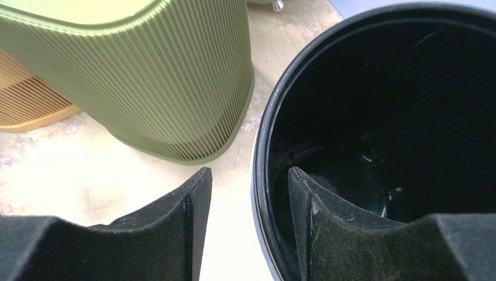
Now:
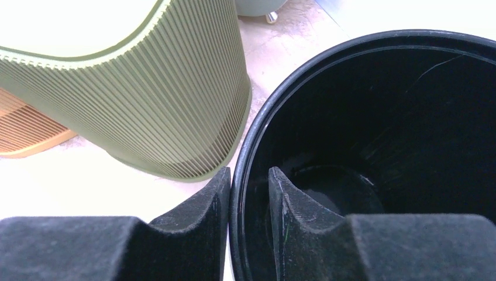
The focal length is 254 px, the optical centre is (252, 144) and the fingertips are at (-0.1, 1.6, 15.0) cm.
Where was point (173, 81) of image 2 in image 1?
[180, 61]
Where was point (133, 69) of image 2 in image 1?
[141, 45]
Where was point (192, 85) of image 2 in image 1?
[199, 67]
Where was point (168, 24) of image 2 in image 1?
[180, 6]
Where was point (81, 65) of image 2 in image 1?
[90, 34]
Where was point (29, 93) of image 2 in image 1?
[35, 60]
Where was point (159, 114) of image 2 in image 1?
[164, 93]
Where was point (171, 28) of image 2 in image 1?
[182, 10]
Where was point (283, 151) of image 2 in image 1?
[290, 140]
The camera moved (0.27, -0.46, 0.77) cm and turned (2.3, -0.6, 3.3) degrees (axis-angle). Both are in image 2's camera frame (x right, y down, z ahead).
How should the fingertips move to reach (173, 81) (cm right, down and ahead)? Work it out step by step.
Same point in image 1: (180, 61)
Lens distortion: small
With the camera's turn undone = (180, 61) rotated by (-2.3, 0.6, -3.3) degrees = (179, 76)
Shift in x = 179 - 173 = 6 px, too small to triangulate
Depth by eye: about 19.5 cm
Right of the camera = (x - centre x) * depth / focal length = (173 - 252) * 19.5 / 254 = -6.1 cm
Down from the camera = (y - centre y) * depth / focal length = (81 - 144) * 19.5 / 254 = -4.8 cm
From the fingertips = (right, down, depth) - fingertips = (-6.1, -4.8, 19.5) - (-0.1, 1.6, 15.0) = (-6.0, -6.4, 4.5) cm
Between the fingers? no
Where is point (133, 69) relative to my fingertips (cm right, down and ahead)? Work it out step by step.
Same point in image 1: (141, 45)
Lens distortion: small
With the camera's turn undone = (141, 45) rotated by (-2.3, 0.6, -3.3) degrees = (141, 63)
Shift in x = 141 - 133 = 8 px, too small to triangulate
Depth by eye: about 15.9 cm
Right of the camera: about -7.6 cm
Down from the camera: about -4.7 cm
From the fingertips = (right, down, depth) - fingertips = (-7.6, -4.7, 15.9) - (-0.1, 1.6, 15.0) = (-7.5, -6.3, 0.9) cm
Between the fingers? no
